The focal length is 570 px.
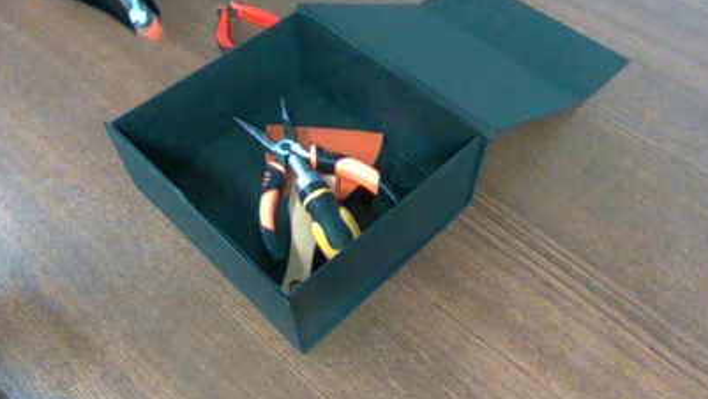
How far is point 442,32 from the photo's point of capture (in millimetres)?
553

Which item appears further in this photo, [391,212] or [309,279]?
[391,212]

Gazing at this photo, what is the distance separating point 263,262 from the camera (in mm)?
431

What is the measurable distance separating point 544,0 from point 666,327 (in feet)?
1.23

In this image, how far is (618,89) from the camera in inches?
21.24

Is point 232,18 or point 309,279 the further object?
point 232,18

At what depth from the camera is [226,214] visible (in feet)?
1.50

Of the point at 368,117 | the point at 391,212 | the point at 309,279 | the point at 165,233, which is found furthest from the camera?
the point at 368,117

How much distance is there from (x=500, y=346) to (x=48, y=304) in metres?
0.33

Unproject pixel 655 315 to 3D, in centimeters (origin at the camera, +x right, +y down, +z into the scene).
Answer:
(21.6, 8.3, 40.4)

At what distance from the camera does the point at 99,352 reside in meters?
0.39

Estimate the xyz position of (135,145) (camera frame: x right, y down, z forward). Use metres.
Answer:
(-0.167, -0.041, 0.438)

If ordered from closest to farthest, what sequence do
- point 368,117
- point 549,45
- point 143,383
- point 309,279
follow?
point 309,279, point 143,383, point 368,117, point 549,45

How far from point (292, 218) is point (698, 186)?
0.34 metres

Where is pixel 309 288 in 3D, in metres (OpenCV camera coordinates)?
(-0.026, 0.052, 0.331)

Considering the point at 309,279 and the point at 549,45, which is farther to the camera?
the point at 549,45

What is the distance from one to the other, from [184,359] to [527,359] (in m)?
0.23

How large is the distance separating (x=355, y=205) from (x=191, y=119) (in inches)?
5.86

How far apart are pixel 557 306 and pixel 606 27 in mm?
333

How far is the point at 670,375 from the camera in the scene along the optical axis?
0.38m

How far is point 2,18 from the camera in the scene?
60.8 centimetres

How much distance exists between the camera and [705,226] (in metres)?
0.45

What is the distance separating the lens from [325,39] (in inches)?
18.63
